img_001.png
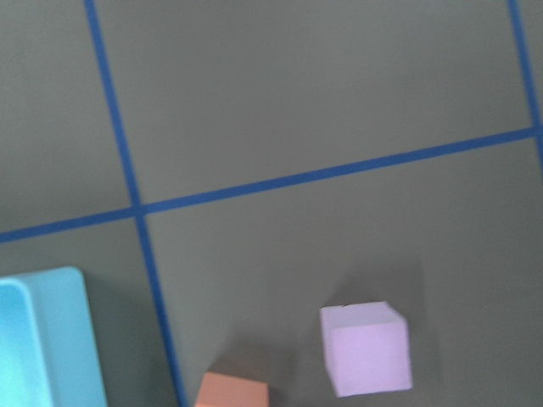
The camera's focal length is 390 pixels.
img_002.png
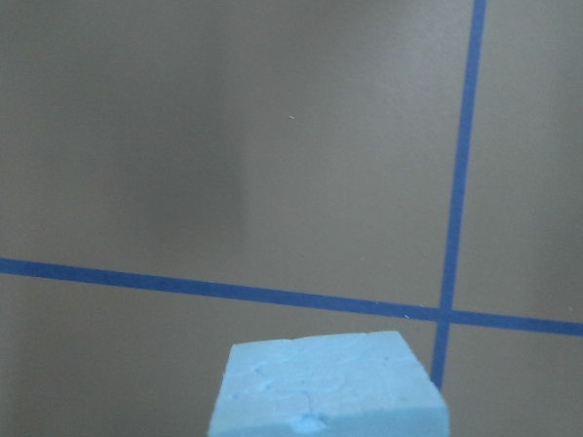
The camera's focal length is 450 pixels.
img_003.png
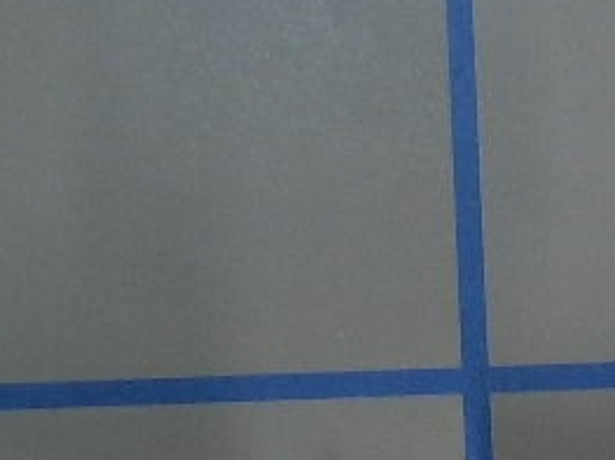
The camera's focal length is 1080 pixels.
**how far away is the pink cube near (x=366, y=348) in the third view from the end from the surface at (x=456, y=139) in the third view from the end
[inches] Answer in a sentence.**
The surface at (x=456, y=139) in the third view from the end and the pink cube near (x=366, y=348) in the third view from the end sit about 8.5 inches from each other.

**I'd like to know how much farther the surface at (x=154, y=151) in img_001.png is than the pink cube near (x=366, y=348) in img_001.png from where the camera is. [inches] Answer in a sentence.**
Along the optical axis, the surface at (x=154, y=151) in img_001.png is offset behind the pink cube near (x=366, y=348) in img_001.png by 2.4 inches.

